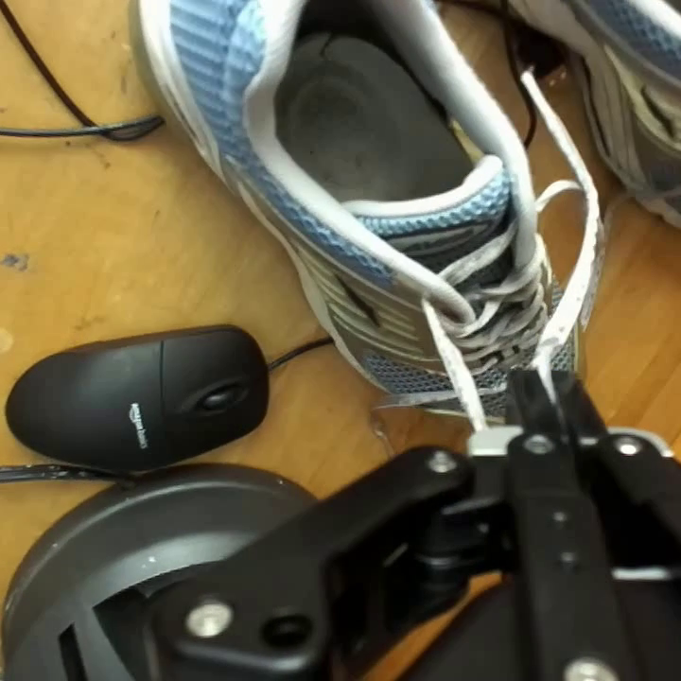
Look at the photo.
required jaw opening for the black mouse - 59 mm
